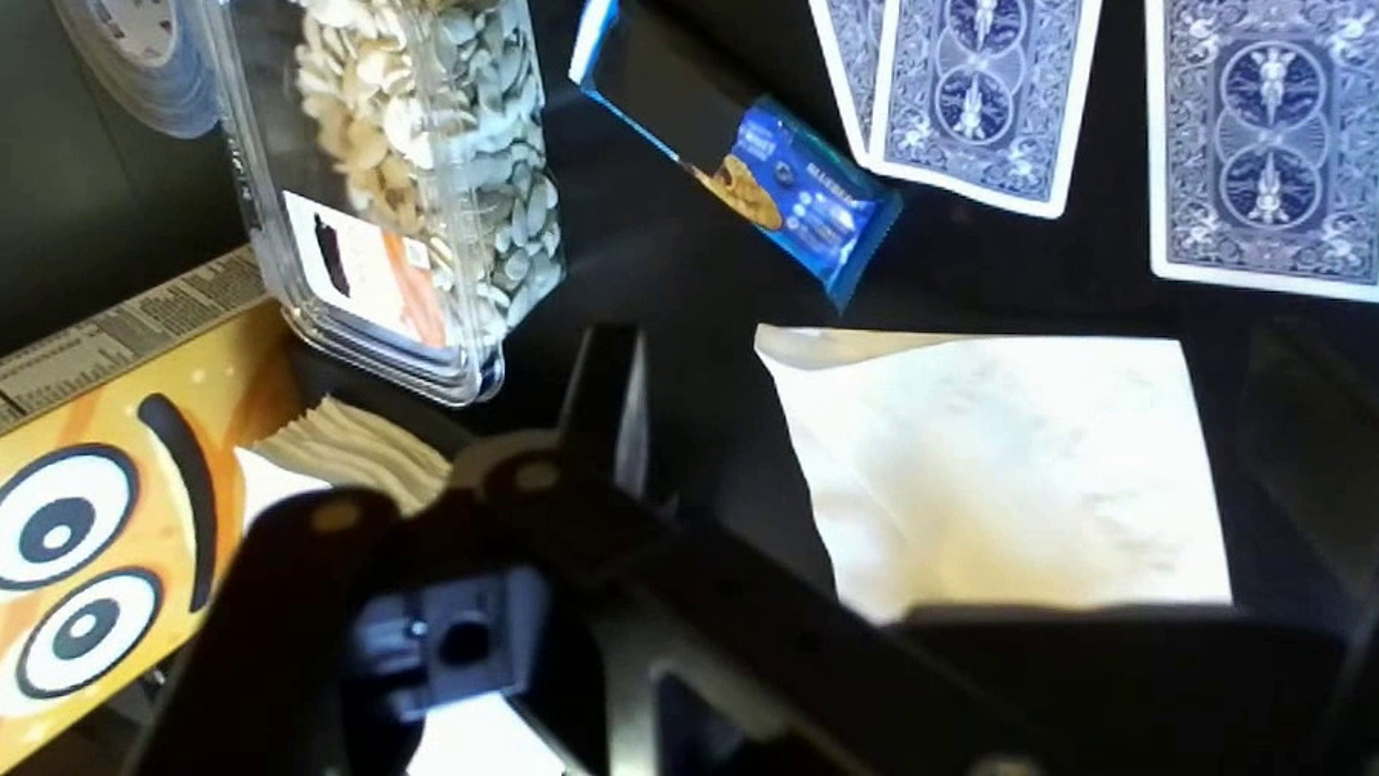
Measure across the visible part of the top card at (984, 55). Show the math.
True size ≈ 6.1 cm
Edge pixels: (884, 39), (1087, 72)
Size in the image = √((1087 - 884)² + (72 - 39)²) = 206 px
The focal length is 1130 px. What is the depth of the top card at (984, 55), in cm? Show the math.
Depth = focal length × true size / size in the image = 1130 × 6.1 / 206 = 33.5 cm
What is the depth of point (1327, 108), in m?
0.287
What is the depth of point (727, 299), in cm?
44.1
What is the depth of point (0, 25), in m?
0.718
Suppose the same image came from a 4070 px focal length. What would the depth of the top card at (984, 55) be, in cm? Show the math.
Depth = focal length × true size / size in the image = 4070 × 6.1 / 206 = 120.5 cm
